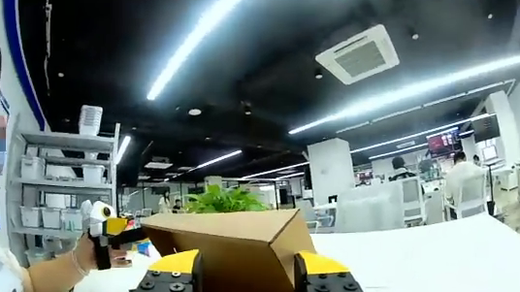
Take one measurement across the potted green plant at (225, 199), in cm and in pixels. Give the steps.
Physical size ≈ 31.7 cm
Opposite edges: (189, 199), (257, 199)
Size in the image = 257 − 189 = 68 px
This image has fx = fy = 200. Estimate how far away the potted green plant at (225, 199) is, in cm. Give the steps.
Distance from the camera = focal length × physical size / size in the image = 200 × 31.7 / 68 = 93.2 cm
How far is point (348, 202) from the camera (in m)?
1.14
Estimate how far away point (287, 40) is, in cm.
202.9
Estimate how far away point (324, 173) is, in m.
5.03
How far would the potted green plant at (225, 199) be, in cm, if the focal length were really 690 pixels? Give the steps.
Distance from the camera = focal length × physical size / size in the image = 690 × 31.7 / 68 = 321.7 cm
